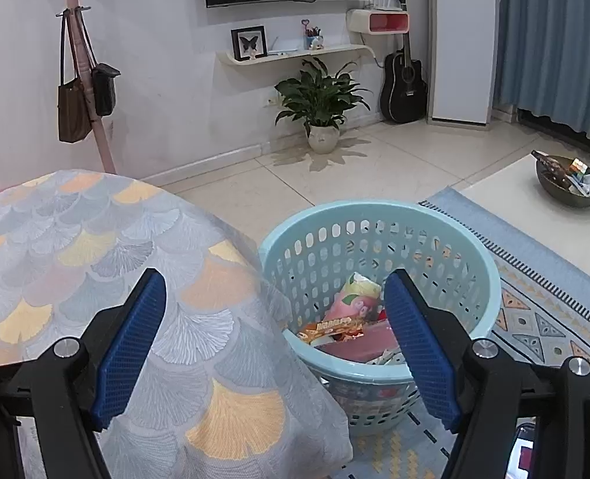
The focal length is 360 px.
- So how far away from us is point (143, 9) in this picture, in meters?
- 1.32 m
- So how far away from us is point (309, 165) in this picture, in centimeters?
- 197 cm
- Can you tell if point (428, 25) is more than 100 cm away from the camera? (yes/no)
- yes
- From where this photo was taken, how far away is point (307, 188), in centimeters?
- 178 cm
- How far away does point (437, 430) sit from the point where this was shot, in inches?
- 17 in
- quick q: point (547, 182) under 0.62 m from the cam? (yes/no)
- no
